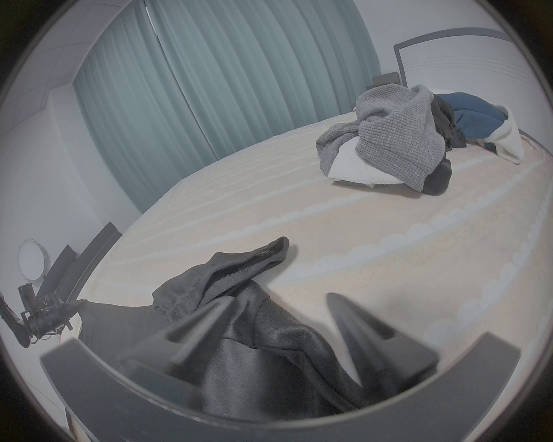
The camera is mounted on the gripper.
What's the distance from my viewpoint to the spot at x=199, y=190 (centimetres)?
The spot at x=199, y=190 sits about 49.7 cm away.
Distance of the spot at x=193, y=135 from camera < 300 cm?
yes
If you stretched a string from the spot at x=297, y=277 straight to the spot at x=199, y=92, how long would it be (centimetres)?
~158.3 cm
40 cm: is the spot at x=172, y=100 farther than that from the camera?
yes
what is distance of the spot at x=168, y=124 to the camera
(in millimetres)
The camera is 1116 mm from the spot at x=168, y=124.
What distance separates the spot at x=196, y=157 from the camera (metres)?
1.335 m, roughly.
